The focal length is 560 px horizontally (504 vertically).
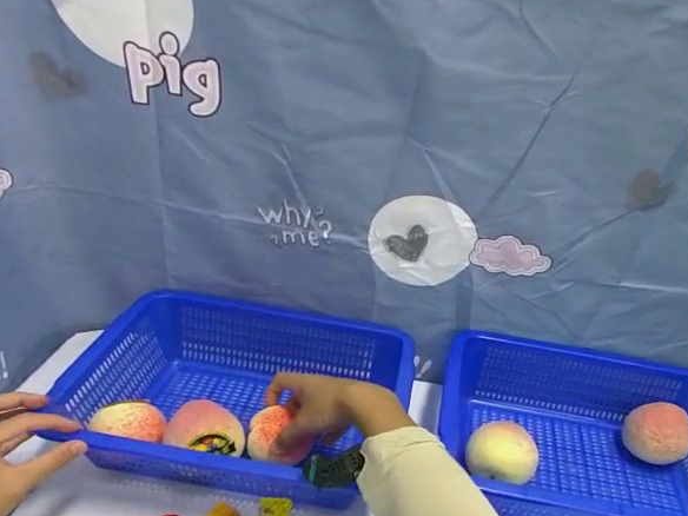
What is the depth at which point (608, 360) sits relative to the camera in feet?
2.250

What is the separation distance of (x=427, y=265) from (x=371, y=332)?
0.116 meters

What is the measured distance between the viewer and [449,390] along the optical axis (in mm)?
614

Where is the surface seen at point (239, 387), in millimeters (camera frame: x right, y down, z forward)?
(-135, 187, 726)

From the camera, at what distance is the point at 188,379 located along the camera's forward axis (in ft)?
2.403

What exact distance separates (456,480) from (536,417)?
14.54 inches

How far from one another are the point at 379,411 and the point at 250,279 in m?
0.315

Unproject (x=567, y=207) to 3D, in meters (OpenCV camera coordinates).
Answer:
(0.244, -0.062, 0.610)

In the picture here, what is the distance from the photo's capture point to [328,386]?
0.521 metres

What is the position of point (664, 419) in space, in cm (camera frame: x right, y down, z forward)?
(38.2, 21.1, 62.4)

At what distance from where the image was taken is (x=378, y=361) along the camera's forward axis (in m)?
0.706

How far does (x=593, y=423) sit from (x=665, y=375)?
113 millimetres

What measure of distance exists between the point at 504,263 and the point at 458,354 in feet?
0.432

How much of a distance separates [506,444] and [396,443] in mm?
205

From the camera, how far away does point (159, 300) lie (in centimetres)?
72.1

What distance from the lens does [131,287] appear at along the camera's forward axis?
76.3cm

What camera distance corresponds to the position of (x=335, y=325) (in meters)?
0.705

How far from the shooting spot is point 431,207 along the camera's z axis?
629mm
